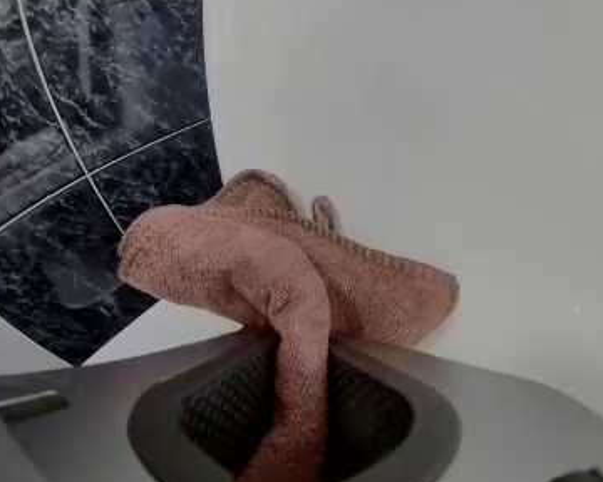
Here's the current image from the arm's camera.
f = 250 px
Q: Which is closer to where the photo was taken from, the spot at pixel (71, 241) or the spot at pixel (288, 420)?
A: spot at pixel (288, 420)
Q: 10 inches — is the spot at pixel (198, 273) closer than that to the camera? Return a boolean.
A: true
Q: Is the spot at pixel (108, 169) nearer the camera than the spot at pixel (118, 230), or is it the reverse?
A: spot at pixel (108, 169)
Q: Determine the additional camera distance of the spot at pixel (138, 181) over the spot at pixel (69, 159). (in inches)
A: 3.3
